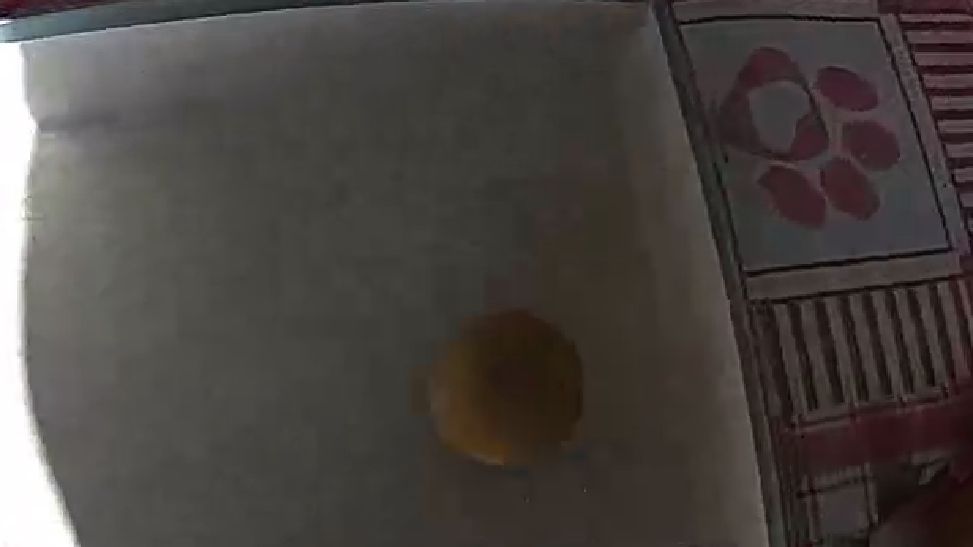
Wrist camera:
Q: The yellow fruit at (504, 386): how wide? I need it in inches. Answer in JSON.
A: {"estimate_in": 1.1}
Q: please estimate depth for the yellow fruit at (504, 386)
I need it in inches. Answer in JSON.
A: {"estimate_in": 6.5}
